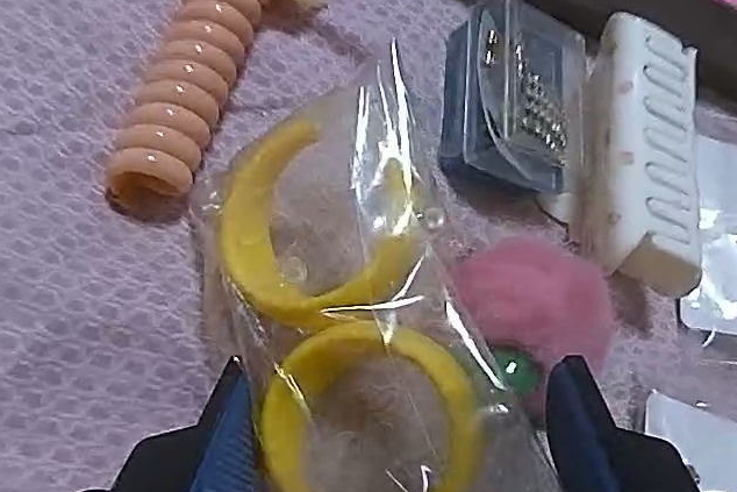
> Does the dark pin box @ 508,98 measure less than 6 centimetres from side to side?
yes
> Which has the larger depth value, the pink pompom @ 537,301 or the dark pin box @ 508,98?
Farther: the dark pin box
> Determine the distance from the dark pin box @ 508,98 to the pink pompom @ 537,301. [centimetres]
Approximately 5.7 centimetres.
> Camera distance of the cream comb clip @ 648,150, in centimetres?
16.9 centimetres.
